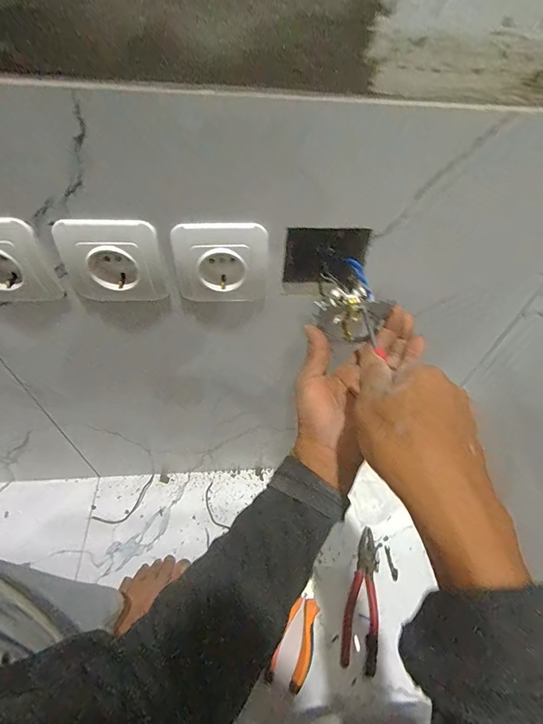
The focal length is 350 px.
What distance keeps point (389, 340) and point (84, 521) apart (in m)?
0.607

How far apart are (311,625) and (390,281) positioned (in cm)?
51.1

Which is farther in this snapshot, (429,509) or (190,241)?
(190,241)

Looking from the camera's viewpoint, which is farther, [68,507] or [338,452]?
[68,507]

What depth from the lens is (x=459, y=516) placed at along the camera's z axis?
0.175 metres

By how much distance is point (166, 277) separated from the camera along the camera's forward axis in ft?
1.041

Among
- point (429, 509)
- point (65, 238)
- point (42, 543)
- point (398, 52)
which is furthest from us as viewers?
point (42, 543)

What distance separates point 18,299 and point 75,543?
46.4cm

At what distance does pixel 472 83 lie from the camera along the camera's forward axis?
0.796 feet

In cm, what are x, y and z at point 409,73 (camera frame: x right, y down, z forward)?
(9.1, -19.1, 23.2)

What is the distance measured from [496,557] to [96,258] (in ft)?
1.110

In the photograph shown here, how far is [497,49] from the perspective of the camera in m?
0.229

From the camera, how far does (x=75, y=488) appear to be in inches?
26.06

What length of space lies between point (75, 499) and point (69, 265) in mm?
520

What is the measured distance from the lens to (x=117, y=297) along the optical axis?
32.7 cm

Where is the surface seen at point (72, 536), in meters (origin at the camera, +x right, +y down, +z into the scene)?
(-0.342, 0.299, 0.602)

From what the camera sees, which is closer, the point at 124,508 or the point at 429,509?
the point at 429,509

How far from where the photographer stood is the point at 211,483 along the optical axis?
2.194 feet

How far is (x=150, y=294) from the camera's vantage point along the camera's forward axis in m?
0.329

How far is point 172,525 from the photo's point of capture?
2.037 ft

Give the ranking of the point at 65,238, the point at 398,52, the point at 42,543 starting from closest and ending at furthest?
the point at 398,52 < the point at 65,238 < the point at 42,543

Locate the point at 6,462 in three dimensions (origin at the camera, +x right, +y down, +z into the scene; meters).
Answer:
(-0.445, 0.169, 0.589)

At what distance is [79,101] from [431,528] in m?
0.316
